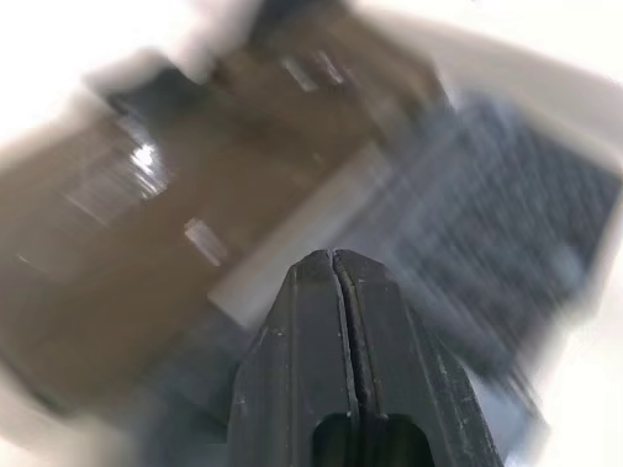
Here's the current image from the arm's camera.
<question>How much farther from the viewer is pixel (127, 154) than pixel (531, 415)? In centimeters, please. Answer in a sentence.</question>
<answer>From the camera, pixel (127, 154) is more distant than pixel (531, 415) by 2.1 centimeters.</answer>
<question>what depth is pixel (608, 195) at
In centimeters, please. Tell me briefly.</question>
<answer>The photo places pixel (608, 195) at a depth of 21.2 centimeters.</answer>
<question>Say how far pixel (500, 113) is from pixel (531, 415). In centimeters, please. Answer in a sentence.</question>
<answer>Pixel (531, 415) lies at a distance from pixel (500, 113) of about 14.3 centimeters.</answer>
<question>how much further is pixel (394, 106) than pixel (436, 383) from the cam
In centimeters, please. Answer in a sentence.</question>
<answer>The distance from the camera to pixel (394, 106) exceeds that to pixel (436, 383) by 15.3 centimeters.</answer>
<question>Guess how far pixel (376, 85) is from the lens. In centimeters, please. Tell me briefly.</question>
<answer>The distance from the camera to pixel (376, 85) is 22.0 centimeters.</answer>
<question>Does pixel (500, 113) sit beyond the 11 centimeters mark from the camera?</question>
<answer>yes</answer>
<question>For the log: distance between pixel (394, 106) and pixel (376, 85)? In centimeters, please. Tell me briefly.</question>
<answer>Going straight from pixel (394, 106) to pixel (376, 85) covers 1.4 centimeters.</answer>
